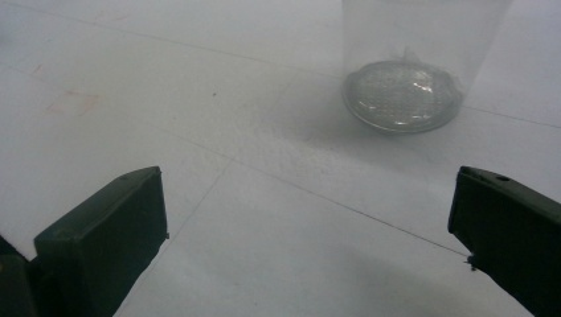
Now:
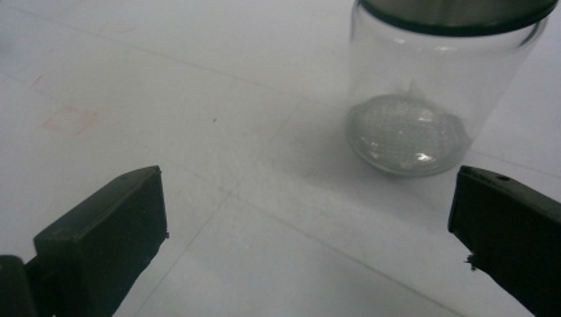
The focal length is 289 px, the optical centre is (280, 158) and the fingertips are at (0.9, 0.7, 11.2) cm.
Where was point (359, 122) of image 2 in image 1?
[356, 88]
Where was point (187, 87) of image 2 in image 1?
[185, 66]
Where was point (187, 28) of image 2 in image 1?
[182, 12]
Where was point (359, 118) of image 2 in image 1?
[355, 84]
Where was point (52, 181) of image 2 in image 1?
[58, 161]
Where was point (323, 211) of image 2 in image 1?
[324, 170]
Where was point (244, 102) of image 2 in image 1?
[242, 76]
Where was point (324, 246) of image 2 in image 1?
[326, 200]
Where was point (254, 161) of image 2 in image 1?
[255, 129]
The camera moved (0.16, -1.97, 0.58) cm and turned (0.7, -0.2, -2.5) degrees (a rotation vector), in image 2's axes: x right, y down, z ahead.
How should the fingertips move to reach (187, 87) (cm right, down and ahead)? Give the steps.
Same point in image 1: (185, 66)
Lens distortion: small
Corrected for the turn = (185, 66) rotated by (-0.7, 0.2, 2.5) degrees = (190, 66)
Parallax in y = 66 - 87 = -21 px
Pixels from centre = 66 - 158 = -92 px
Depth = (focal length * move down - pixels from centre * move ahead) / parallax = (289 * (-1.97) - (-92) * 0.58) / (-21) = (-569.33 - (-53.36)) / (-21) = -515.97 / (-21) = 24.6 cm
Right of the camera = (x - centre x) * depth / focal length = (187 - 280) * 24.6 / 289 = -7.9 cm
Down from the camera = (y - centre y) * depth / focal length = (87 - 158) * 24.6 / 289 = -6.0 cm
Offset = (right, down, depth) - fingertips = (-7.9, -6.0, 24.6) - (0.9, 0.7, 11.2) = (-8.8, -6.7, 13.4) cm
Between the fingers? no
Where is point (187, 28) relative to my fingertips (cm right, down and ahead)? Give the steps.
Same point in image 1: (182, 12)
Lens distortion: small
Corrected for the turn = (182, 12) rotated by (-0.7, 0.2, 2.5) degrees = (190, 12)
Parallax in y = 12 - 28 = -16 px
Pixels from centre = 12 - 158 = -146 px
Depth = (focal length * move down - pixels from centre * move ahead) / parallax = (289 * (-1.97) - (-146) * 0.58) / (-16) = (-569.33 - (-84.68)) / (-16) = -484.65 / (-16) = 30.3 cm
Right of the camera = (x - centre x) * depth / focal length = (187 - 280) * 30.3 / 289 = -9.8 cm
Down from the camera = (y - centre y) * depth / focal length = (28 - 158) * 30.3 / 289 = -13.6 cm
Offset = (right, down, depth) - fingertips = (-9.8, -13.6, 30.3) - (0.9, 0.7, 11.2) = (-10.7, -14.3, 19.1) cm
Between the fingers? no
